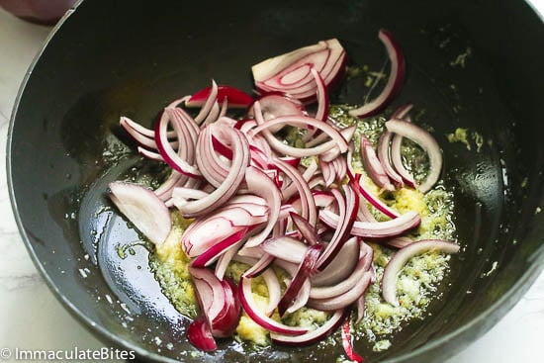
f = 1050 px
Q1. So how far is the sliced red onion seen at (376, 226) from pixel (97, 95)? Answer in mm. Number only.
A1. 174

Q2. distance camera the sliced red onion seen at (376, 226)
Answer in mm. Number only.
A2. 564

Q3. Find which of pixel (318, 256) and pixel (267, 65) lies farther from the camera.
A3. pixel (267, 65)

